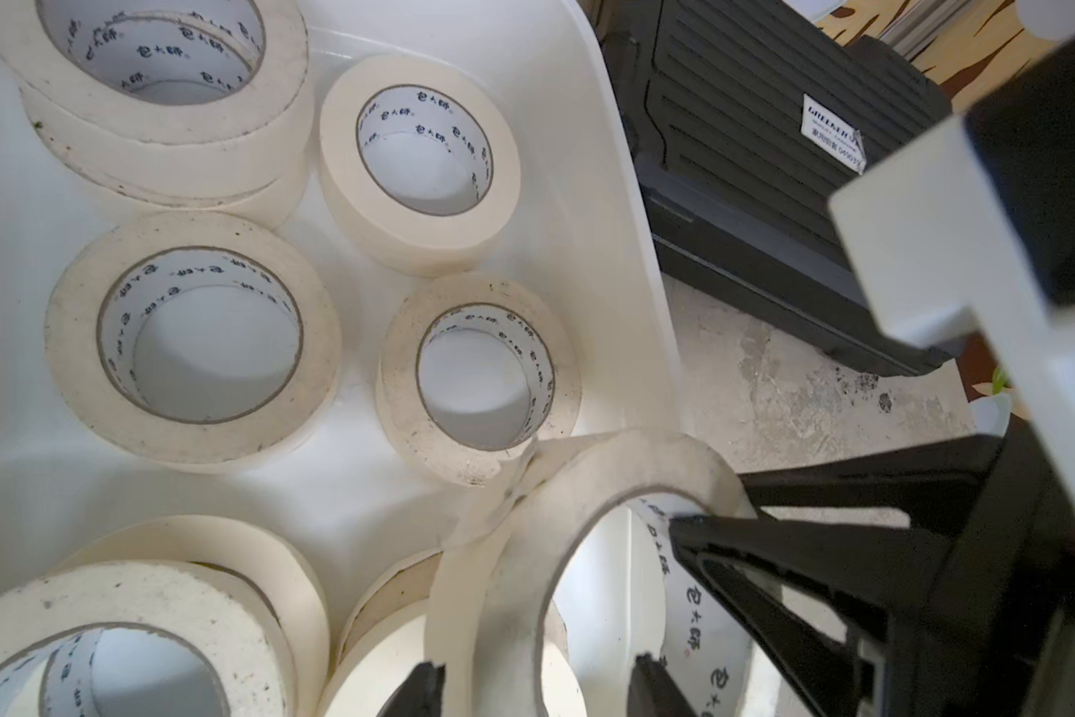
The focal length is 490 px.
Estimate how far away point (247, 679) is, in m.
0.174
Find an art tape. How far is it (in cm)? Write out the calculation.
Location: (469, 302)
Edges: (382, 425), (560, 323)
Apparent size = √((560 − 382)² + (425 − 323)²) = 205 px
Real size ≈ 11.7 cm
Depth = focal length × real size ÷ apparent size = 490 × 11.7 ÷ 205 = 28.0 cm
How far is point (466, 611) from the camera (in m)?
0.115
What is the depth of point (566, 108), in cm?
30.4
